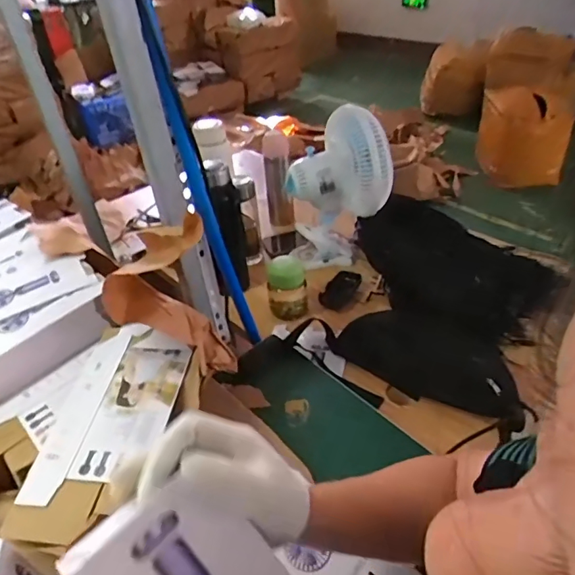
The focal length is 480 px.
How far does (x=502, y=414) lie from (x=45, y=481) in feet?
1.88

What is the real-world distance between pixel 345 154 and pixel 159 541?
0.70 m

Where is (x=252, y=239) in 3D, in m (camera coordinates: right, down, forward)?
(-0.072, -0.100, 1.011)

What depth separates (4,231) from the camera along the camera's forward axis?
0.86 meters

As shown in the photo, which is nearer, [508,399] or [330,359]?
[508,399]

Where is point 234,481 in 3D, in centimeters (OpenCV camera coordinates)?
(-3.5, 12.7, 31.6)

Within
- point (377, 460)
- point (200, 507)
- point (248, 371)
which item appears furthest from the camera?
point (248, 371)

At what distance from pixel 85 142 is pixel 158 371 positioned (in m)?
2.21

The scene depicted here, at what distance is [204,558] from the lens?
300mm

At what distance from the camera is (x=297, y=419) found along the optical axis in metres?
0.69

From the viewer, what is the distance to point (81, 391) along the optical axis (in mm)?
632

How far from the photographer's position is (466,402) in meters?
0.69

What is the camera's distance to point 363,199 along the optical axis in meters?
0.90

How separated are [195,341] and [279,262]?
281 millimetres

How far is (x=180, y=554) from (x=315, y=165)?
705 mm

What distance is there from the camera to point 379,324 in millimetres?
828

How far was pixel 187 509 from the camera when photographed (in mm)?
304

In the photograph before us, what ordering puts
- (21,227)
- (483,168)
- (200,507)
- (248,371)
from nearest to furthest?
(200,507)
(248,371)
(21,227)
(483,168)

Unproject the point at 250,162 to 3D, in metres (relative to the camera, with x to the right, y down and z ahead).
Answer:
(-0.111, -0.380, 1.466)

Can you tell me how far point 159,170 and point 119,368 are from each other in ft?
0.87

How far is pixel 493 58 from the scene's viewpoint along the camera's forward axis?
2.05 meters

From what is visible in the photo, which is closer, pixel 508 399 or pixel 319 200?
pixel 508 399

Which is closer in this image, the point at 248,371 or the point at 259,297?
the point at 248,371
